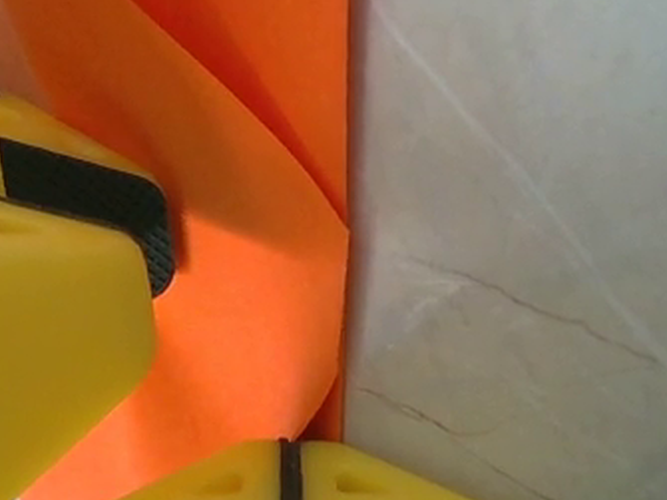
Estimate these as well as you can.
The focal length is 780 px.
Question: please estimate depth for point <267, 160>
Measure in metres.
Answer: 0.084 metres.

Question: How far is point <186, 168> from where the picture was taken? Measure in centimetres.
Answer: 9.4 centimetres.

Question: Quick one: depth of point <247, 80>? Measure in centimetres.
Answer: 8.4 centimetres.

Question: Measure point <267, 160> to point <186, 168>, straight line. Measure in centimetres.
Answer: 1.5 centimetres.

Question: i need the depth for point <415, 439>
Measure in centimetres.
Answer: 8.5 centimetres.

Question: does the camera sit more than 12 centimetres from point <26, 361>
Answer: No.

